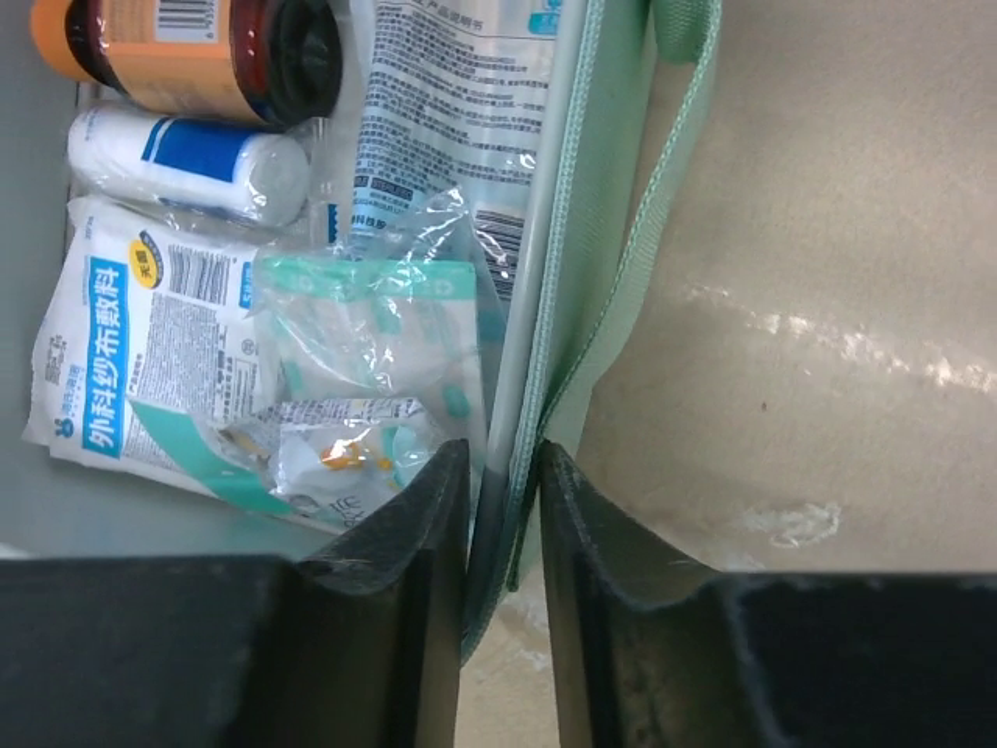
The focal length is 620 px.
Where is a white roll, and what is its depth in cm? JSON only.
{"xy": [144, 156], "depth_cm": 20.3}
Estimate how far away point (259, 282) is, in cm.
17.8
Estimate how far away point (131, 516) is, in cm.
21.7
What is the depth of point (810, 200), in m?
0.184
